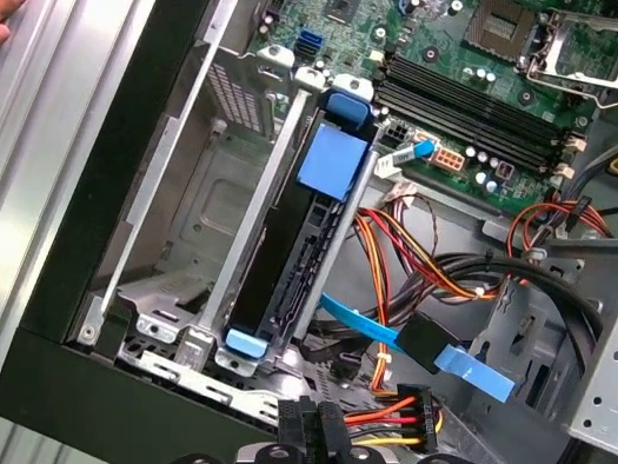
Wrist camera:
| which farther the black connector at column 413, row 408 or the green motherboard at column 460, row 58 | the green motherboard |
| direct distance the green motherboard at column 460, row 58–the black connector at column 413, row 408 | 0.26 m |
| camera depth of the surface at column 520, row 150 | 0.34 m |
| the smaller blue clip at column 245, row 340 distance from viewpoint | 0.19 m |
| range to the surface at column 138, row 302 | 0.19 m |
| line length the smaller blue clip at column 245, row 340 to the surface at column 243, row 42 | 0.22 m |
| the surface at column 531, row 58 distance from the surface at column 520, row 150 | 0.07 m |
